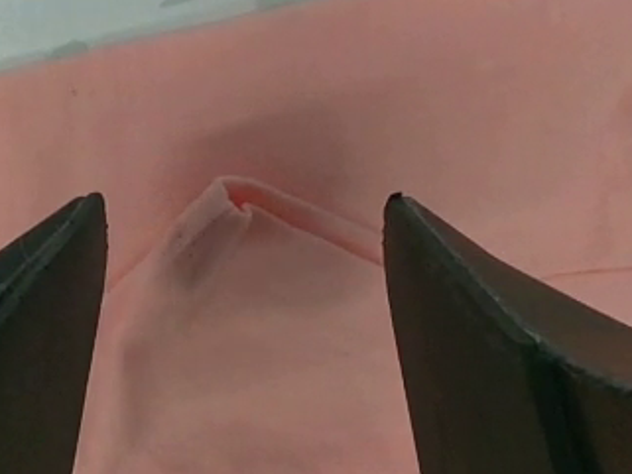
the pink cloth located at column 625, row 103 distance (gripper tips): 4.1 in
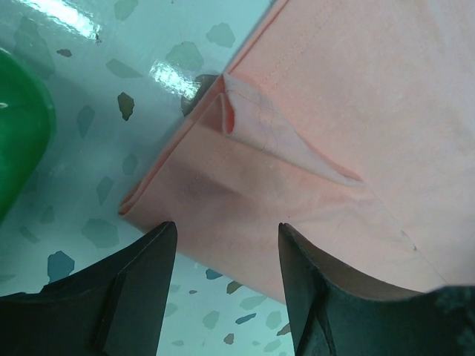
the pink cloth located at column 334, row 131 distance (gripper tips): 3.8 in
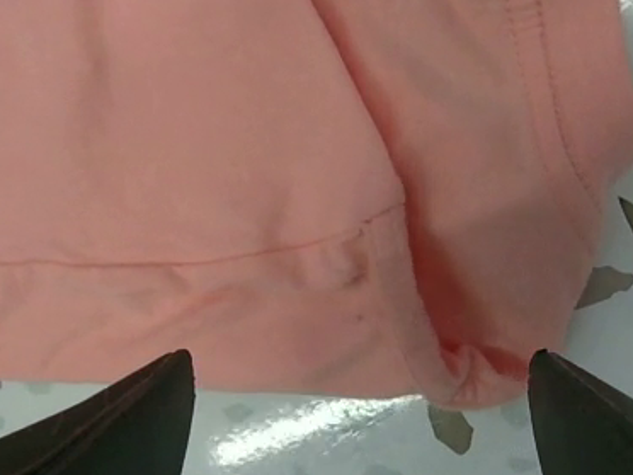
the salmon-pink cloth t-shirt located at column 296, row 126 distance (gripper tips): 3.3 in
